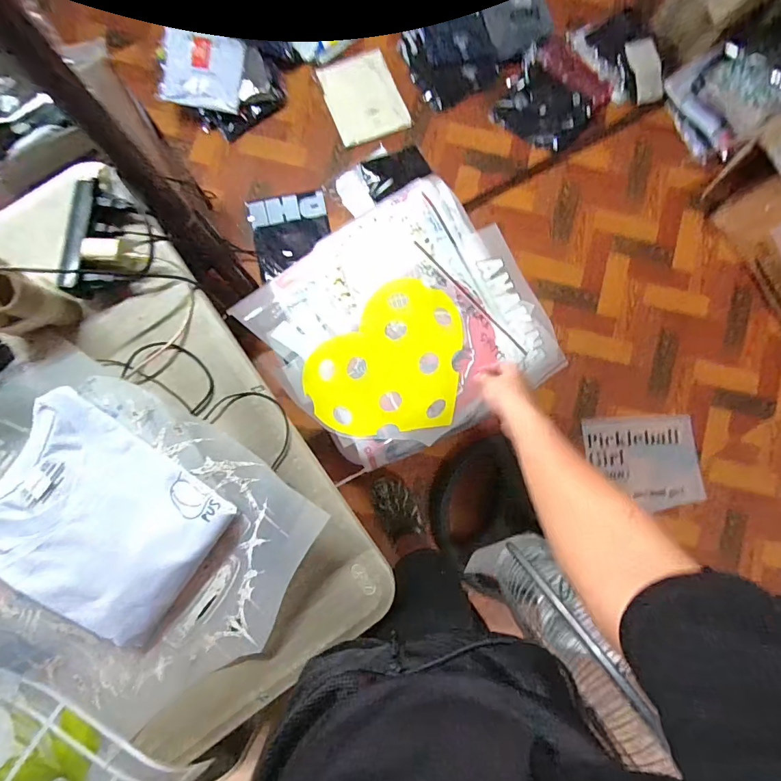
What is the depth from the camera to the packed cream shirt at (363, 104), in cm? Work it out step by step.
Edge pixels: (346, 58), (379, 139)
Actual size parallel to the image plane ≈ 28.7 cm
Size in pixels = √((379 − 346)² + (139 − 58)²) = 87 px
Focal length ≈ 430 px
Distance from the camera = focal length × actual size / size in pixels = 430 × 28.7 / 87 = 141.9 cm
